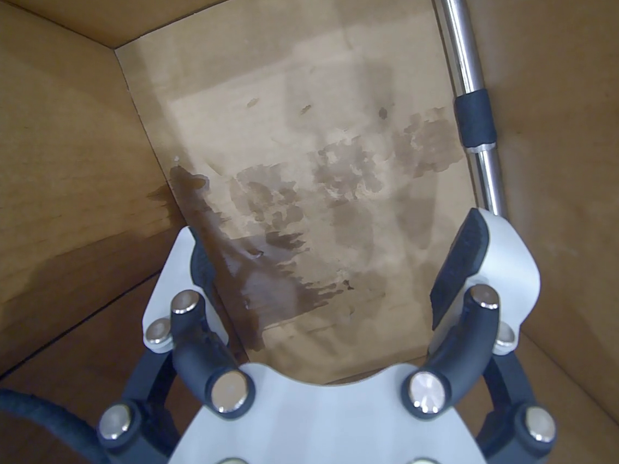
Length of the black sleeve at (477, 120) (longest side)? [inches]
1.3 inches or so.
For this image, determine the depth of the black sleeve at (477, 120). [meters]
0.162 meters from the camera.
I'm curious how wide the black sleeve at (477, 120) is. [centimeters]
Something like 2.1 centimeters.
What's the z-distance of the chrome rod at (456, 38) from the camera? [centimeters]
Roughly 15.5 centimeters from the viewpoint.
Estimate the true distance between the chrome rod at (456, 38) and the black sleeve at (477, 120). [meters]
It's about 0.052 meters.
